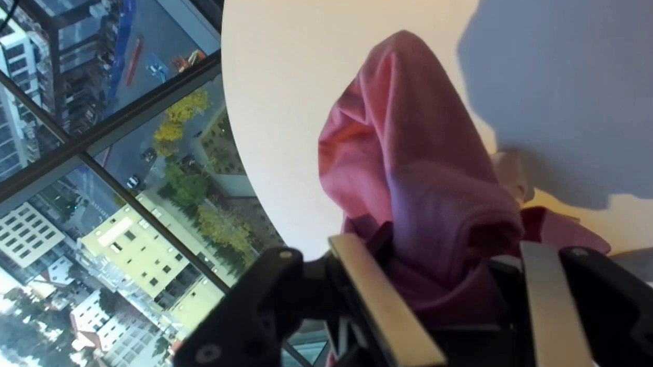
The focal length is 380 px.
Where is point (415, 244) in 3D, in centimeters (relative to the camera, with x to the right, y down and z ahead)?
(3.0, 2.1, 12.9)

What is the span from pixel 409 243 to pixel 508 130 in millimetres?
239

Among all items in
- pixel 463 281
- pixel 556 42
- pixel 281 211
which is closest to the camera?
pixel 463 281

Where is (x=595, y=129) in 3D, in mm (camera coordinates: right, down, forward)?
(200, -40, 286)

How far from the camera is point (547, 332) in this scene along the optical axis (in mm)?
81

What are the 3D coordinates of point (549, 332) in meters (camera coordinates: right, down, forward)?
(0.047, 0.032, 0.081)

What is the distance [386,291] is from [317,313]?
30 millimetres

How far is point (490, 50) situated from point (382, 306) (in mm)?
261

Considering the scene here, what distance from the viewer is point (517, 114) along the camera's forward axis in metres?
0.311

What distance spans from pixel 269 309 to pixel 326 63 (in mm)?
322

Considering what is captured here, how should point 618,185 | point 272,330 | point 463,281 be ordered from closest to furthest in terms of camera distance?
point 272,330, point 463,281, point 618,185

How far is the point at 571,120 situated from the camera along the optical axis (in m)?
0.291

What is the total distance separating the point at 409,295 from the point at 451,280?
1.21 inches

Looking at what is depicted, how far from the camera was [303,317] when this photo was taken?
4.58 inches

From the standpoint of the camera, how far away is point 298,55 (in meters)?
0.393

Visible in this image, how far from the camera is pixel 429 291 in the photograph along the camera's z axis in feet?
0.385

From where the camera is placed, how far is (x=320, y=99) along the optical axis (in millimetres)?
417

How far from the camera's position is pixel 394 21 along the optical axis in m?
0.315

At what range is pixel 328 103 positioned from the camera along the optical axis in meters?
0.414

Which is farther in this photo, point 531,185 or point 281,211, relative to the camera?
point 281,211

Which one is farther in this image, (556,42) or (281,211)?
(281,211)

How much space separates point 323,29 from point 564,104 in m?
0.211

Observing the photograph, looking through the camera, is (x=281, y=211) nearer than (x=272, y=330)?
No
